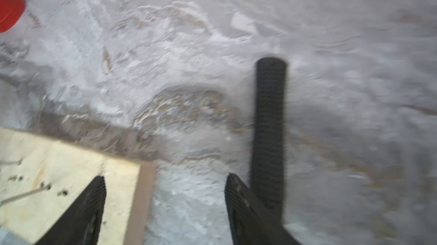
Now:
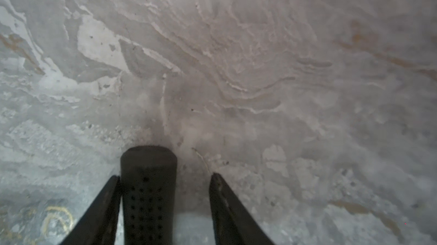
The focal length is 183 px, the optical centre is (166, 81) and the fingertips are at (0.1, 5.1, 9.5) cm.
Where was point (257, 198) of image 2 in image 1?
[342, 99]
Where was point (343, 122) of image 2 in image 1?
[405, 58]
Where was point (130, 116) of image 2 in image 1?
[257, 53]
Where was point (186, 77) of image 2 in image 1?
[290, 36]
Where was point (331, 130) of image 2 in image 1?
[396, 63]
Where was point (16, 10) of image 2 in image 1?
[203, 11]
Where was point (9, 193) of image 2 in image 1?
[185, 86]
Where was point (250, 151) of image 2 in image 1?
[335, 72]
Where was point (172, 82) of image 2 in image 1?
[282, 38]
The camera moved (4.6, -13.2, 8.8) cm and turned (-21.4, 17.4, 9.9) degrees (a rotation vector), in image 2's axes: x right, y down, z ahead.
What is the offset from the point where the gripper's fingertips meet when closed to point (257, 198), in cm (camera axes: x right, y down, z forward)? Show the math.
Match in image 1: (342, 99)
Lens distortion: small
Without the rotation = (342, 99) rotated by (21.4, -17.4, -9.9) degrees = (258, 10)
Disparity in y = 10 − 198 = -188 px
Pixels from centre = 10 − 81 = -71 px
Depth = (focal length × move down − pixels from centre × move ahead) / disparity = (183 × (-13.2) − (-71) × 8.8) / (-188) = (-2415.6 − (-624.8)) / (-188) = -1790.8 / (-188) = 9.5 cm
Right of the camera ≈ 4.8 cm
Down from the camera ≈ 5.7 cm
From the fingertips = (right, down, depth) − fingertips = (4.8, 5.7, 9.5) − (0.1, 5.1, 9.5) = (4.7, 0.6, 0.0) cm
Would closing now pinch that exact spot? maybe
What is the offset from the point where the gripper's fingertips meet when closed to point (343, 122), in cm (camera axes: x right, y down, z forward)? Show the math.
Match in image 1: (405, 58)
Lens distortion: small
Without the rotation = (405, 58) rotated by (21.4, -17.4, -9.9) degrees = (305, -33)
Disparity in y = -33 − 122 = -155 px
Pixels from centre = -33 − 81 = -114 px
Depth = (focal length × move down − pixels from centre × move ahead) / disparity = (183 × (-13.2) − (-114) × 8.8) / (-155) = (-2415.6 − (-1003.2)) / (-155) = -1412.4 / (-155) = 9.1 cm
Right of the camera ≈ 8.8 cm
Down from the camera ≈ 1.9 cm
From the fingertips = (right, down, depth) − fingertips = (8.8, 1.9, 9.1) − (0.1, 5.1, 9.5) = (8.7, -3.2, -0.4) cm
Would closing now pinch that exact spot? no
